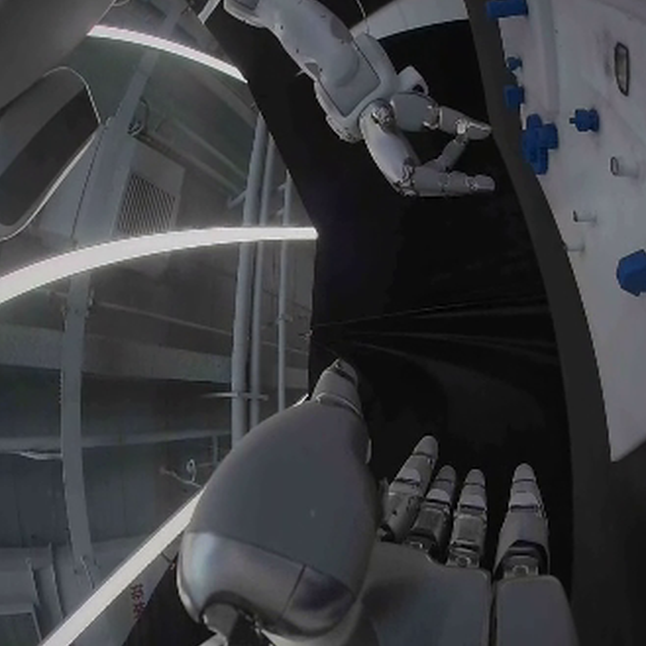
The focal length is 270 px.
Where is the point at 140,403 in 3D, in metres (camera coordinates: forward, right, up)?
(1.825, -1.482, -0.444)

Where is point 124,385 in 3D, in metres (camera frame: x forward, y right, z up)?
(1.760, -1.575, -0.316)

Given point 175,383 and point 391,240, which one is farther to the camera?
point 175,383

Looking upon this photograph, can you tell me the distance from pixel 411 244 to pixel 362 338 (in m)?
0.44

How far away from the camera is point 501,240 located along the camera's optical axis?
96.1 centimetres

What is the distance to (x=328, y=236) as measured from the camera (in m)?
1.67

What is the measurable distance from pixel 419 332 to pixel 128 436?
2.14 m

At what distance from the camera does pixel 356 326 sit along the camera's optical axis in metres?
1.30

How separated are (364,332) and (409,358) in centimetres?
29.9

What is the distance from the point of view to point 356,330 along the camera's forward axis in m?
1.29

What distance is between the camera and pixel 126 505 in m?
1.66

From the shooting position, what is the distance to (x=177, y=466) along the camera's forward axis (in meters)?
2.02

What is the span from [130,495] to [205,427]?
32.74 inches

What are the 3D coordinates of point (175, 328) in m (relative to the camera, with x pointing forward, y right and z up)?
(2.108, -1.258, 0.003)

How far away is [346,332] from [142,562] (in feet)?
4.83

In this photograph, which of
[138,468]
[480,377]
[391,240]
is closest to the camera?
[480,377]

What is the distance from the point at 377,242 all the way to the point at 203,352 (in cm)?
167.9

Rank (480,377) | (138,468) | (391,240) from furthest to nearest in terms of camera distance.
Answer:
1. (138,468)
2. (391,240)
3. (480,377)

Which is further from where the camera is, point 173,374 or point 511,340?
point 173,374

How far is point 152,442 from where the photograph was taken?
1.80 m

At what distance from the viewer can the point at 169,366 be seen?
6.179ft

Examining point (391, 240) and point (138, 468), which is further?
point (138, 468)

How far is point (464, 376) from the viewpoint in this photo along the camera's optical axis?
81.1 centimetres
